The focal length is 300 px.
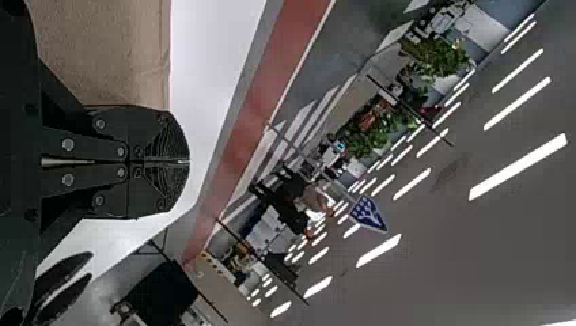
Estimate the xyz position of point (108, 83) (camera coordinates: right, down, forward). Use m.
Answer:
(-0.223, -0.097, 0.361)

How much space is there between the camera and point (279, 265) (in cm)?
555.1

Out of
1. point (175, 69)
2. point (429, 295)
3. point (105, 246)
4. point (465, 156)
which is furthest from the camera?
point (465, 156)

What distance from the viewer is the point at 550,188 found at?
2.787 metres

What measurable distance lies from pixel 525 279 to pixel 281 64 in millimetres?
2768

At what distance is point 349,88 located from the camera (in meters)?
7.221

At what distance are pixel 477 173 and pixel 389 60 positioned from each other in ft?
16.395

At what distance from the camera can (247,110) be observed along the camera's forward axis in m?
3.139

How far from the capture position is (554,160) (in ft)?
9.994

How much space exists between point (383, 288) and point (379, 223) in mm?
1354

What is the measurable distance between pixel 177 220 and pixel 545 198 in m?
4.098

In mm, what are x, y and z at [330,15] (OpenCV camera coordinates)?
(446, -1535, 3070)

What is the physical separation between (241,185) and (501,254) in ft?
13.138

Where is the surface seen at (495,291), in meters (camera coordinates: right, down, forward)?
(1.730, 1.084, 2.434)

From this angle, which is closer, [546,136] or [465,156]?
[546,136]

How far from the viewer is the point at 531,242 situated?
248.3 cm

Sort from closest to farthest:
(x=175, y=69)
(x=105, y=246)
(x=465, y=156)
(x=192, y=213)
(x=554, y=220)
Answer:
1. (x=175, y=69)
2. (x=105, y=246)
3. (x=554, y=220)
4. (x=192, y=213)
5. (x=465, y=156)

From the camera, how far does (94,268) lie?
782mm

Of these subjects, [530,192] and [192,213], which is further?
[192,213]

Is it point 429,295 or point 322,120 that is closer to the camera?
point 429,295

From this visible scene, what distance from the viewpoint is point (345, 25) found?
3679mm

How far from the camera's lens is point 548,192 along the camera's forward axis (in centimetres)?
278.1

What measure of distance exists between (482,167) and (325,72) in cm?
283.2
